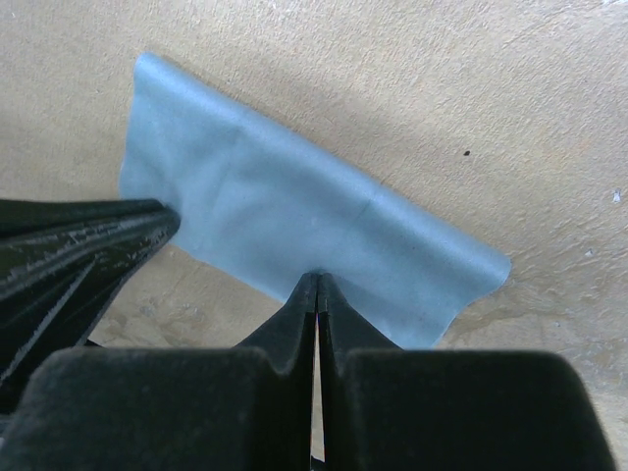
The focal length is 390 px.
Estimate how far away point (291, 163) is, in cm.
13.1
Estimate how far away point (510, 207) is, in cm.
12.5
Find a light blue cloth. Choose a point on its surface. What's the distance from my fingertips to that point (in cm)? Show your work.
Where the fingertips would meet: pixel (317, 281), depth ≈ 15.0 cm
Light blue cloth: pixel (273, 210), depth ≈ 14.3 cm
Ahead = object depth - fingertip depth = 14.3 - 15.0 = -0.7 cm
Right of the fingertips ≈ -1.6 cm
Down from the fingertips ≈ -2.7 cm
Straight-line distance = √(ahead² + right² + down²) = √((-0.7)² + (-1.6)² + (-2.7)²) = 3.2 cm
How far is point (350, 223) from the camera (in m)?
0.137
